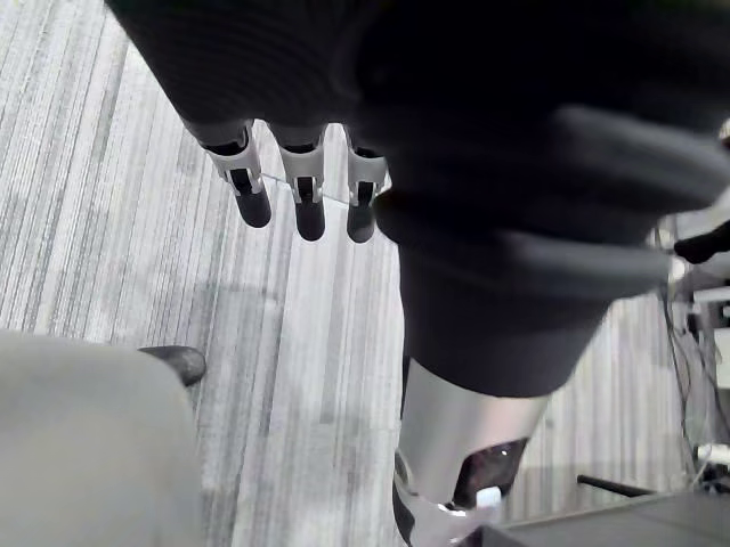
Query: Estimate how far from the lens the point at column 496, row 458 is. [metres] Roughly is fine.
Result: Depth: 0.08 metres.
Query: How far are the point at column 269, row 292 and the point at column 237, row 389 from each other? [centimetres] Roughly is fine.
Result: Best guess: 17 centimetres.
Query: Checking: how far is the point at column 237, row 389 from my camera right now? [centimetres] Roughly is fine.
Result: 56 centimetres or so.
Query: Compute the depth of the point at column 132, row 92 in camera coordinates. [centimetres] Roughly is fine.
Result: 54 centimetres, roughly.
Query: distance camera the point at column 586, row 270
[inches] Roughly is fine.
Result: Estimated at 2 inches.
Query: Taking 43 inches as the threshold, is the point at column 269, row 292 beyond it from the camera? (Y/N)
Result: N
